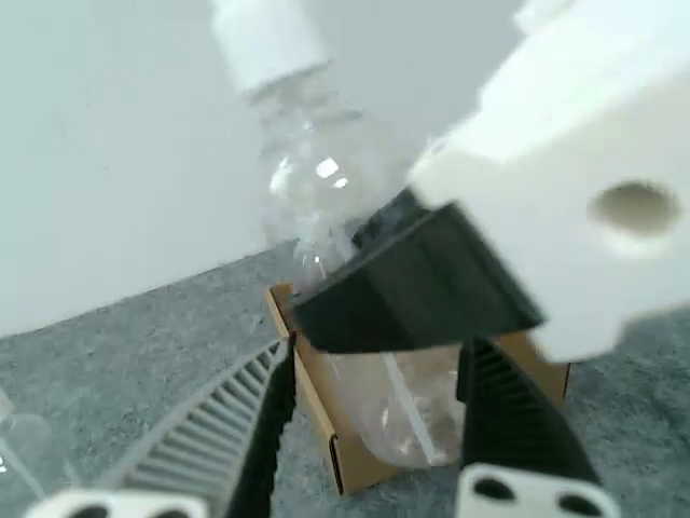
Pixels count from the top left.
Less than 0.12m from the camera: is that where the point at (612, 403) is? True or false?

False.

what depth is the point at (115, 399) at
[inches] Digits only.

14.5

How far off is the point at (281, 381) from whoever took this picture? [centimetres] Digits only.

11.2

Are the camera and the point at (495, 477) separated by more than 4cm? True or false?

True.

